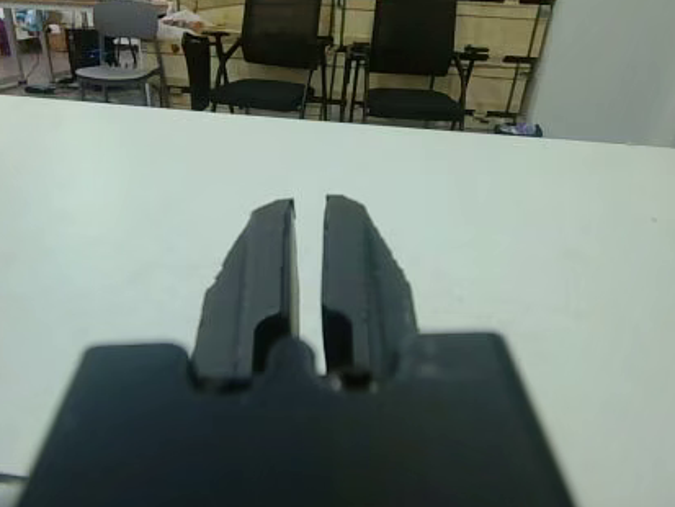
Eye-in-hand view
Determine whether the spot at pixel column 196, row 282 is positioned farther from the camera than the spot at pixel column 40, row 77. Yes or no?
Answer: no
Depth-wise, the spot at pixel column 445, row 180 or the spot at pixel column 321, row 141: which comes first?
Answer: the spot at pixel column 445, row 180
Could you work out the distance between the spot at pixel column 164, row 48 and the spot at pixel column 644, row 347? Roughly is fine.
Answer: roughly 283 cm
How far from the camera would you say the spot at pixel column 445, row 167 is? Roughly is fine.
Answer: roughly 50 cm
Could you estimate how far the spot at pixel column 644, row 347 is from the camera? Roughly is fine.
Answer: roughly 26 cm
